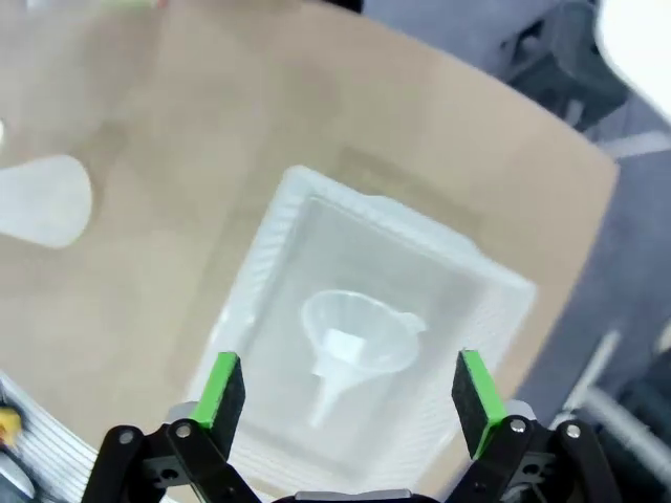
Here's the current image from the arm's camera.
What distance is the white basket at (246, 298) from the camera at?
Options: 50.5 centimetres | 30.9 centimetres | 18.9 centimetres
30.9 centimetres
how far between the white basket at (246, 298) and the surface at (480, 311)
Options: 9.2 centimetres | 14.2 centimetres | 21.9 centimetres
21.9 centimetres
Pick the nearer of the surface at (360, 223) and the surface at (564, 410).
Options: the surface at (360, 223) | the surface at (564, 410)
the surface at (360, 223)
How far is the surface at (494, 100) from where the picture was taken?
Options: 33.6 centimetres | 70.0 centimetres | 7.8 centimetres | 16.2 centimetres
33.6 centimetres
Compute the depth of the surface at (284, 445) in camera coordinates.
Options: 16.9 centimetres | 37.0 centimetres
37.0 centimetres
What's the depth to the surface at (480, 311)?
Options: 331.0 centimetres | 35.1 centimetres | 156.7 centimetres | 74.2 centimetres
35.1 centimetres
